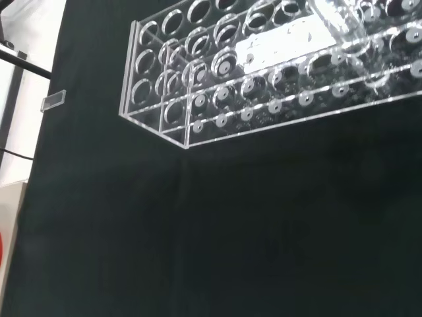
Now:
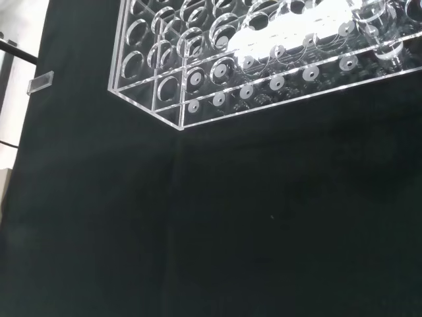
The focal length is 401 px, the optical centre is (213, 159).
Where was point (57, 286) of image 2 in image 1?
[71, 295]
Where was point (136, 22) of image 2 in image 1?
[144, 52]
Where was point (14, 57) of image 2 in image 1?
[25, 70]
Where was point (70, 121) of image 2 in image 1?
[82, 138]
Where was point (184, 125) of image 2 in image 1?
[190, 144]
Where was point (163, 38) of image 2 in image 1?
[169, 67]
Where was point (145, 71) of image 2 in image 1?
[153, 98]
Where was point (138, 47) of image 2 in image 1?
[147, 75]
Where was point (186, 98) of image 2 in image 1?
[191, 121]
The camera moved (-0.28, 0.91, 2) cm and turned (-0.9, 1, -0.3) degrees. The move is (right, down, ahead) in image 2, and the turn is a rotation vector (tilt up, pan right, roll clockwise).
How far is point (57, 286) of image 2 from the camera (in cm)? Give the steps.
Same point in image 1: (71, 295)
Lens distortion: small
With the camera's turn undone = (71, 295) rotated by (0.9, -1, 0.3) degrees = (63, 288)
Parallax in x = 63 − 57 = 6 px, too small to triangulate
Estimated depth ≈ 34.7 cm
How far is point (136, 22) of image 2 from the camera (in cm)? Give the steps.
Same point in image 1: (144, 52)
Lens distortion: small
With the camera's turn undone = (144, 52) rotated by (0.9, -1, 0.3) degrees = (137, 44)
Parallax in y = 44 − 22 = 22 px
Pixels from centre = 44 − 159 = -115 px
Depth = (focal length × move down − pixels from centre × move ahead) / parallax = (401 × 0.91 − (-115) × 2) / 22 = (364.91 − (-230)) / 22 = 594.91 / 22 = 27.0 cm
